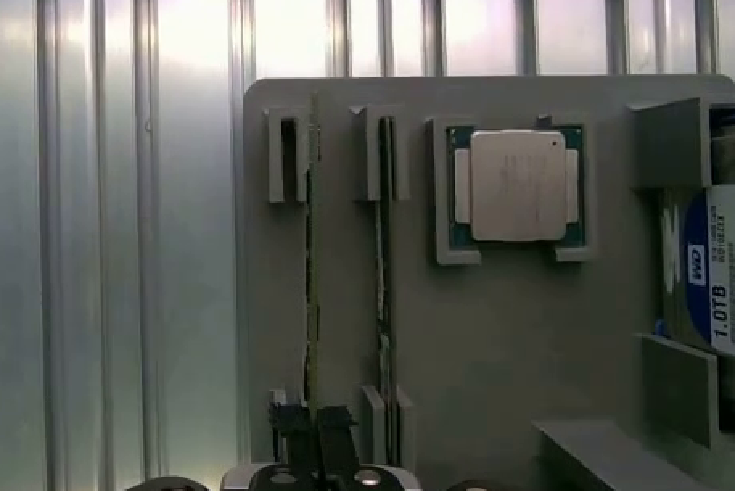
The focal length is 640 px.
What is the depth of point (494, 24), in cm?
26.6
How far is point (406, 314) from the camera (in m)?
0.25
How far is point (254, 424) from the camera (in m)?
0.26
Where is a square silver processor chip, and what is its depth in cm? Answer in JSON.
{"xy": [523, 195], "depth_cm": 24.4}
